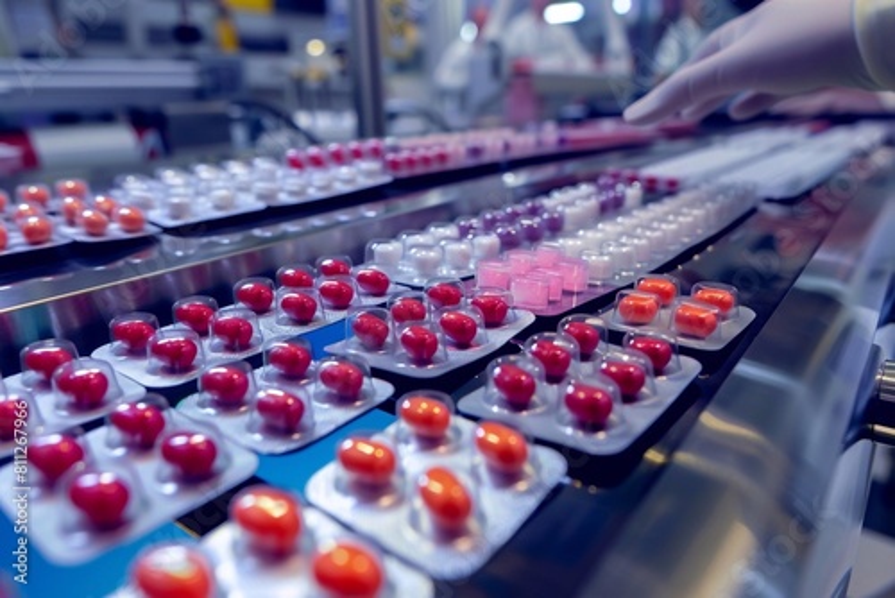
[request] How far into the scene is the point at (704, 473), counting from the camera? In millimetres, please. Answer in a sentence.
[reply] The point at (704, 473) appears at a camera distance of 222 millimetres.
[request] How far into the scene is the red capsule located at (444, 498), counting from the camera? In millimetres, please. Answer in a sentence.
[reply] The red capsule located at (444, 498) appears at a camera distance of 196 millimetres.
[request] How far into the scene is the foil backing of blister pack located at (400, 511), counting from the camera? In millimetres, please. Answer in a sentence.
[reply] The foil backing of blister pack located at (400, 511) appears at a camera distance of 204 millimetres.
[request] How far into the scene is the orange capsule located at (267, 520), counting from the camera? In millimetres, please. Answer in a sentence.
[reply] The orange capsule located at (267, 520) appears at a camera distance of 189 millimetres.
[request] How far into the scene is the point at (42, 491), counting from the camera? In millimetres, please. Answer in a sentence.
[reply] The point at (42, 491) appears at a camera distance of 211 millimetres.
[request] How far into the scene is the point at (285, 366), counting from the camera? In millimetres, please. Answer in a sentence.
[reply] The point at (285, 366) appears at a camera distance of 264 millimetres.
